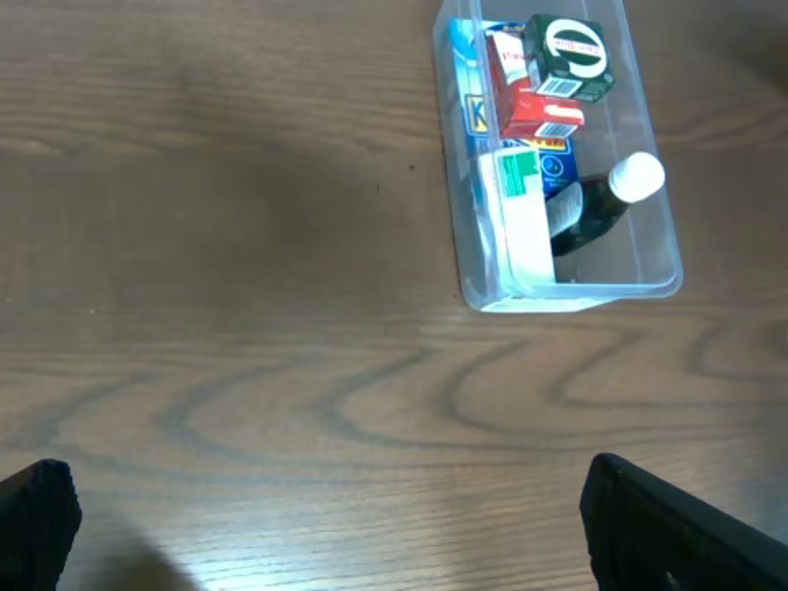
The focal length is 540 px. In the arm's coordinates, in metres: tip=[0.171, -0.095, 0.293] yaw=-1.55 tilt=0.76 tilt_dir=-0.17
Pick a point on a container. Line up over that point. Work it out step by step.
Container: pixel (626, 268)
Spot straight below the gripper: (239, 459)
Gap right in the picture ≈ 0.283 m
Gap up in the picture ≈ 0.141 m
Picture right, in the arm's axes = (cos(yaw), sin(yaw)) = (cos(-1.55), sin(-1.55)) = (0.021, -1.000)
Picture up, in the arm's axes = (-sin(yaw), cos(yaw)) = (1.000, 0.021)
Move = gap right × picture right + gap up × picture up = 0.283 × (0.021, -1.000) + 0.141 × (1.000, 0.021) = (0.147, -0.280) m
Goal = tip + move = (0.171, -0.095) + (0.147, -0.280) = (0.318, -0.375) m
Distance to move = √(0.147² + (-0.280)²) = 0.316 m
Lined up before moving (within 0.02 m)? 0.316 ≥ 0.02, so no
